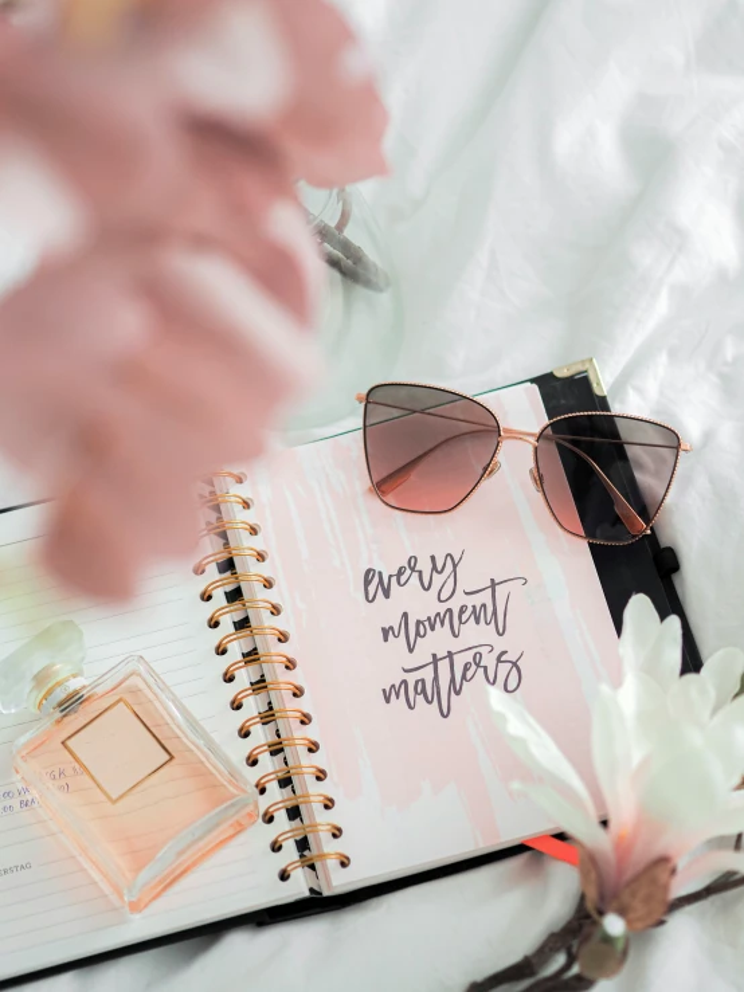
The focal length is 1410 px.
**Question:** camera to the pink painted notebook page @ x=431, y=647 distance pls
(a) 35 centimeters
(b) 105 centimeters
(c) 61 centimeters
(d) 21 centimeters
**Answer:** (c) 61 centimeters

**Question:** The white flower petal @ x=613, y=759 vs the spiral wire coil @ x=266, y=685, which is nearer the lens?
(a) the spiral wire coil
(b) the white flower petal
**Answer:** (b) the white flower petal

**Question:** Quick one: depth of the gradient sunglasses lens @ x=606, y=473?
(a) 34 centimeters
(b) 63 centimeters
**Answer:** (b) 63 centimeters

